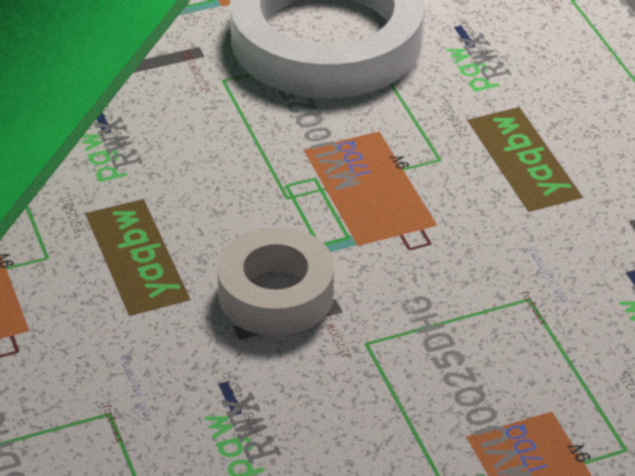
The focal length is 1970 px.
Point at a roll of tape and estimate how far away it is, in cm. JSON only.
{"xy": [276, 303], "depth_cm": 94.2}
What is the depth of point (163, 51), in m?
1.115
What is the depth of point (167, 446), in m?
0.902
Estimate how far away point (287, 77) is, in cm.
108.1
